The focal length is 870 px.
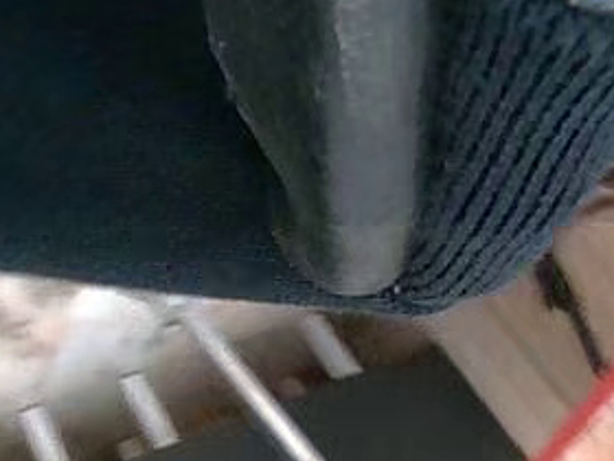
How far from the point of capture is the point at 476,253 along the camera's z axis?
3.16 inches

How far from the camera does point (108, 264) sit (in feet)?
0.339

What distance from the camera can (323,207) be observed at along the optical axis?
7.6 cm

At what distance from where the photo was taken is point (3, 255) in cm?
10.0

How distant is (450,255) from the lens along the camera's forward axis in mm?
81

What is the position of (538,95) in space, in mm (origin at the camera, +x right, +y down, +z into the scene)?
(19, -11, 73)

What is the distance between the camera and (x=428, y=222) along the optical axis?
0.079 m

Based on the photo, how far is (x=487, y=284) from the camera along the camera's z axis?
0.278 ft

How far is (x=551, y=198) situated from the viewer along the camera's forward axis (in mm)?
74

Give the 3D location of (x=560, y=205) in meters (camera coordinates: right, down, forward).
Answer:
(0.021, -0.002, 0.074)

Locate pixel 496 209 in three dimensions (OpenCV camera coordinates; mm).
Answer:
(16, -2, 75)

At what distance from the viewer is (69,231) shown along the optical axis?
101 millimetres
